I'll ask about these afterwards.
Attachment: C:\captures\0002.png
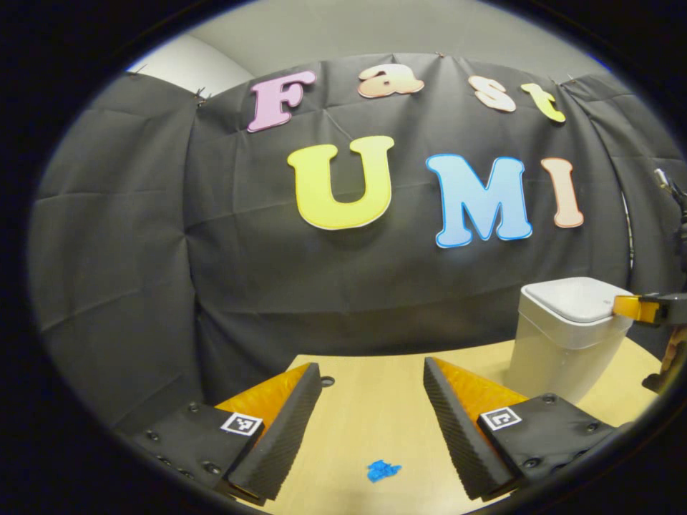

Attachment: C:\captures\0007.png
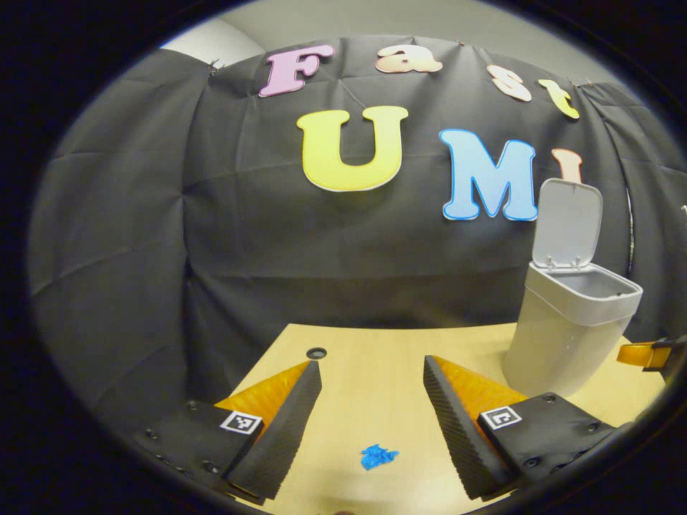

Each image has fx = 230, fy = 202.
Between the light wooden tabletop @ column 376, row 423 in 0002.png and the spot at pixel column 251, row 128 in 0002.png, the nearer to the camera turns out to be the light wooden tabletop @ column 376, row 423 in 0002.png.
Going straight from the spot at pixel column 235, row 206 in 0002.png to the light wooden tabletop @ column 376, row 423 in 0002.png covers 92.0 centimeters.
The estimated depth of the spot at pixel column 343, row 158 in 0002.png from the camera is 74.5 centimeters.
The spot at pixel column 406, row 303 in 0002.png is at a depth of 75.7 centimeters.
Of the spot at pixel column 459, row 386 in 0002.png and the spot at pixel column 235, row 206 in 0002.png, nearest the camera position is the spot at pixel column 459, row 386 in 0002.png.
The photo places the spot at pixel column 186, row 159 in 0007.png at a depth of 73.4 centimeters.
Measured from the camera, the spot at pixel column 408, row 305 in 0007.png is 77.1 centimeters away.
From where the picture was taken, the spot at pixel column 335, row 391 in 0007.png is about 43.6 centimeters away.
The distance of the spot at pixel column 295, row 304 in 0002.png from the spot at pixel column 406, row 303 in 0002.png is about 40.0 centimeters.
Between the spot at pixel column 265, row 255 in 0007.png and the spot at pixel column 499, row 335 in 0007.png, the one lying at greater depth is the spot at pixel column 265, row 255 in 0007.png.
